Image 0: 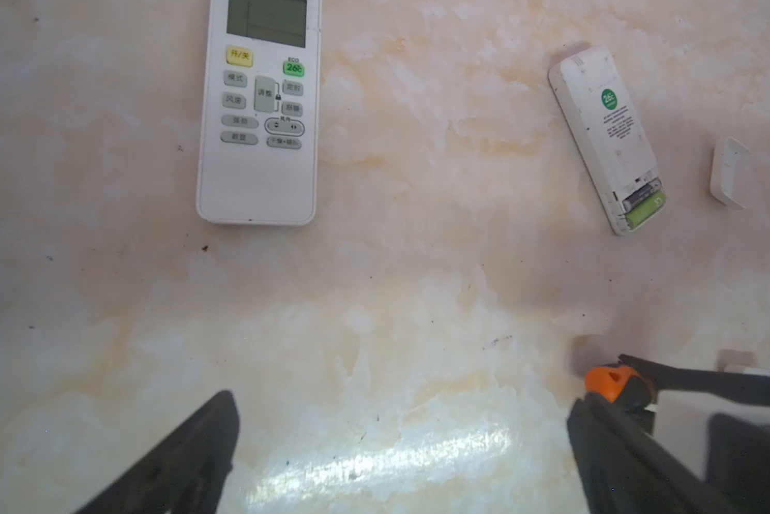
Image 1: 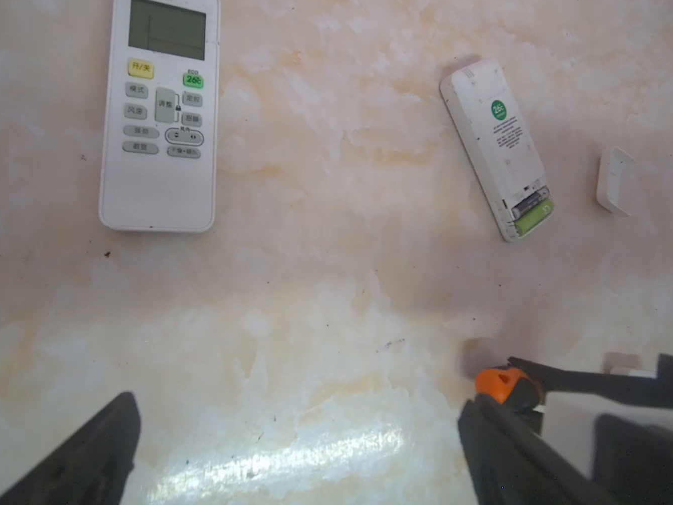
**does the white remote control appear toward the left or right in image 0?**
right

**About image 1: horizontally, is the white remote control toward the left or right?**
right

